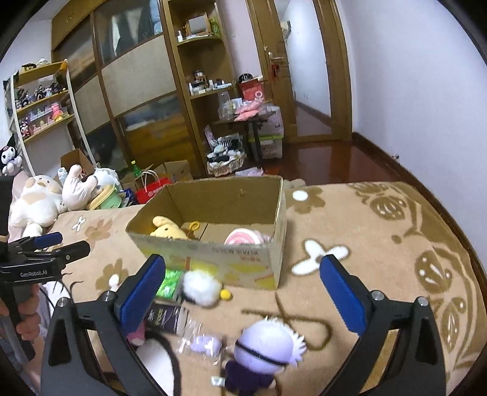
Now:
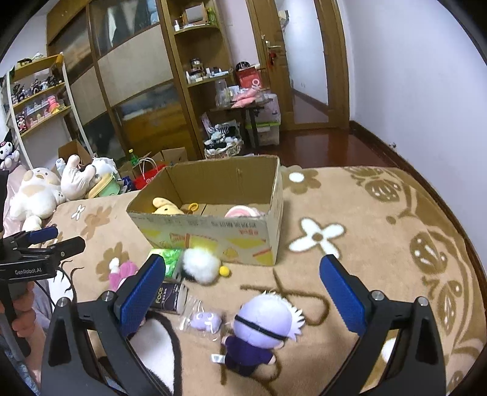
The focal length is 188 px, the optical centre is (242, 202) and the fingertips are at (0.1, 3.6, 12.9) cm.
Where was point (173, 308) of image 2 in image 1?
[172, 330]
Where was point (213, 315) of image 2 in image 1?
[213, 339]
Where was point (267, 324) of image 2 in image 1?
[268, 351]
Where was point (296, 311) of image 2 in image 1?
[297, 338]
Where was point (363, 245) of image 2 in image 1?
[368, 267]
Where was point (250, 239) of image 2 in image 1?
[251, 265]
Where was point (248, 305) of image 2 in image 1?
[249, 332]
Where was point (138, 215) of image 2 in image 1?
[137, 235]
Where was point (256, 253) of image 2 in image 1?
[258, 278]
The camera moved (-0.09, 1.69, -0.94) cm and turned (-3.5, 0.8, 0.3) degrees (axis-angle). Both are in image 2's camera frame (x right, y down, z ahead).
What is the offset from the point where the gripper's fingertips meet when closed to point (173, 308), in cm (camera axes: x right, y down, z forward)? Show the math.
Same point in image 1: (172, 330)
Lens distortion: too large to triangulate
Depth ≈ 22.3 cm
Right of the camera ≈ -9.9 cm
Down from the camera ≈ 15.0 cm
From the fingertips = (right, down, depth) - fingertips = (-9.9, 15.0, 22.3) - (0.1, 3.6, 12.9) = (-10.0, 11.4, 9.4) cm
Would closing now pinch that exact spot? no
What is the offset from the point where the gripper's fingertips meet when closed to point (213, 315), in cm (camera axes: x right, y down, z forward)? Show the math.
Same point in image 1: (213, 339)
Lens distortion: too large to triangulate
Depth ≈ 21.5 cm
Right of the camera ≈ -3.9 cm
Down from the camera ≈ 15.0 cm
From the fingertips = (right, down, depth) - fingertips = (-3.9, 15.0, 21.5) - (0.1, 3.6, 12.9) = (-4.0, 11.4, 8.6) cm
Would closing now pinch that exact spot? no
